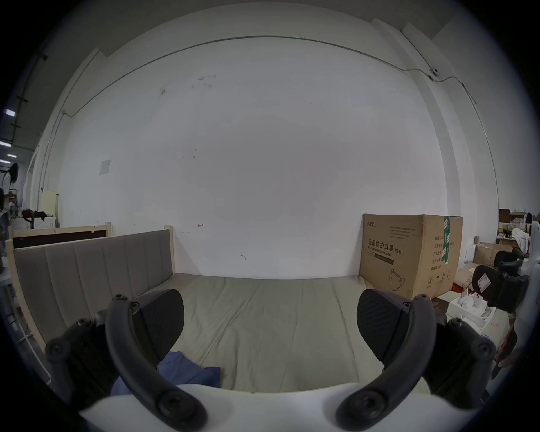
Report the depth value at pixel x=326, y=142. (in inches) 44.2 inches
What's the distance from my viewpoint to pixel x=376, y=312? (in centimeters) 6.2 centimeters
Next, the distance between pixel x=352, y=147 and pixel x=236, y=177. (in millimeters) 967 millimeters
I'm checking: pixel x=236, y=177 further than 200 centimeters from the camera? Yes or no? No
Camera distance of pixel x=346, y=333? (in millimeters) 477 millimeters
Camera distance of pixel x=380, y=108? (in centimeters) 110.0 centimeters
